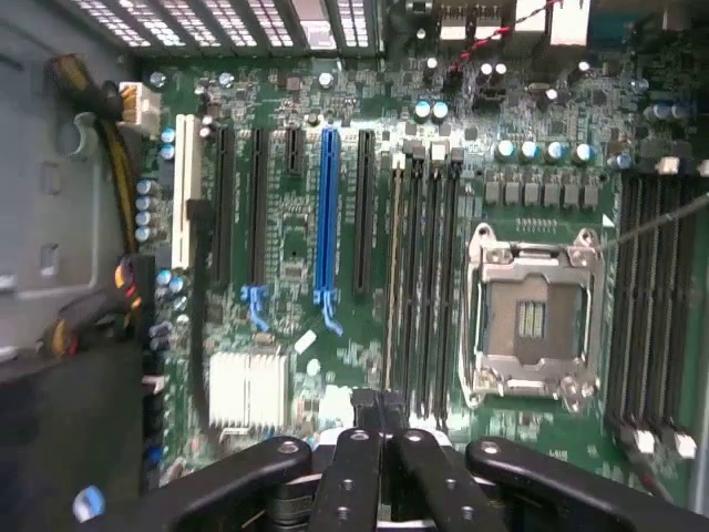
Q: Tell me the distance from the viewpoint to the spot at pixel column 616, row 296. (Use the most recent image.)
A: approximately 0.236 m
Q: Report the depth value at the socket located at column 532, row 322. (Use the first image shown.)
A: approximately 0.241 m
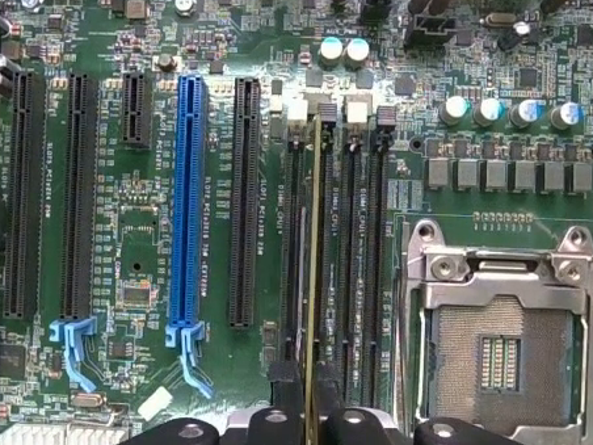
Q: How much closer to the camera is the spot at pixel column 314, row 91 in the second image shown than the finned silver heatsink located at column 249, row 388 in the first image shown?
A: 0.056 m
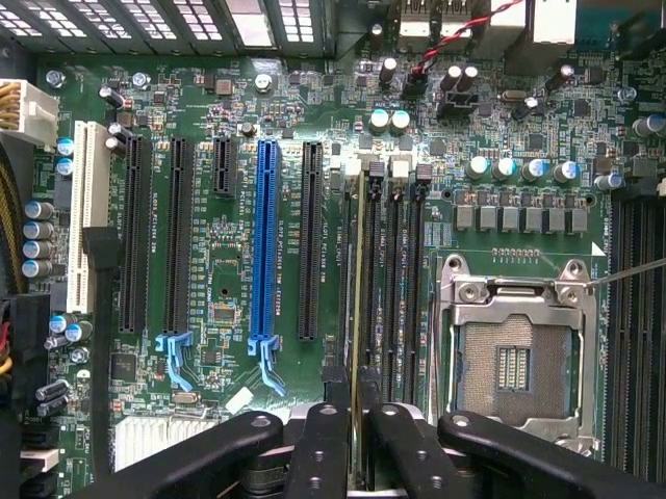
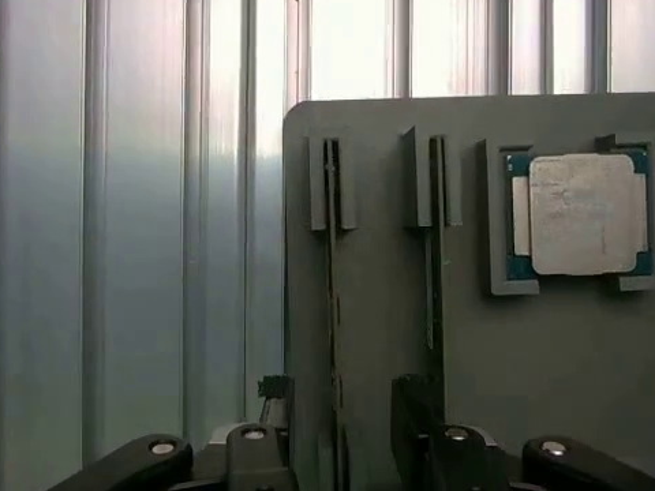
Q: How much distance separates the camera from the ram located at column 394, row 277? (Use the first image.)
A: approximately 0.247 m
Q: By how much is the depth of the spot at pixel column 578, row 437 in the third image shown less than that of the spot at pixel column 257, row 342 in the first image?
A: 0.073 m
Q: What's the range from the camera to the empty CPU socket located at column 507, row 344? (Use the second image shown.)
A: approximately 0.191 m
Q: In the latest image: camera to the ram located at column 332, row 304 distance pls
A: approximately 0.200 m
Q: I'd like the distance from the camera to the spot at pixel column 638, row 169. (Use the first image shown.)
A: approximately 0.220 m
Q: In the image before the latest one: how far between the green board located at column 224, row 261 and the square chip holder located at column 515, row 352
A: approximately 0.142 m
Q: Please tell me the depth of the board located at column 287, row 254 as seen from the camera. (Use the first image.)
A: approximately 0.254 m
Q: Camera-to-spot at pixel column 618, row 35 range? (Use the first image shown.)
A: approximately 0.229 m
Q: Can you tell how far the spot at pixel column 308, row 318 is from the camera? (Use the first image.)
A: approximately 0.255 m
